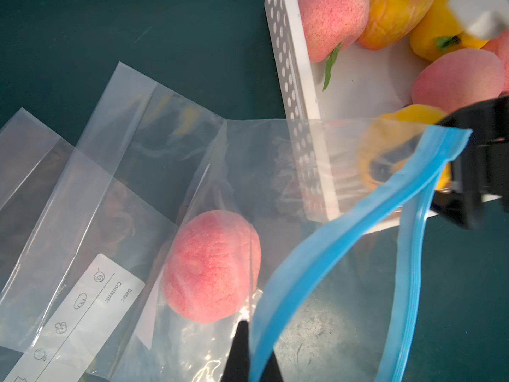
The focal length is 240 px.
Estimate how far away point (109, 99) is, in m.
0.232
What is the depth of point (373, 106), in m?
0.277
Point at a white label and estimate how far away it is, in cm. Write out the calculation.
Pixel: (77, 331)
Edges: (52, 316), (99, 350)
Size in the image = √((99 - 52)² + (350 - 316)²) = 58 px
Physical size ≈ 5.2 cm
Distance = focal length × physical size / size in the image = 240 × 5.2 / 58 = 21.5 cm
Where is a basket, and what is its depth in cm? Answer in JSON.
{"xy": [373, 76], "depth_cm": 27.9}
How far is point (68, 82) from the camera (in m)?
0.227
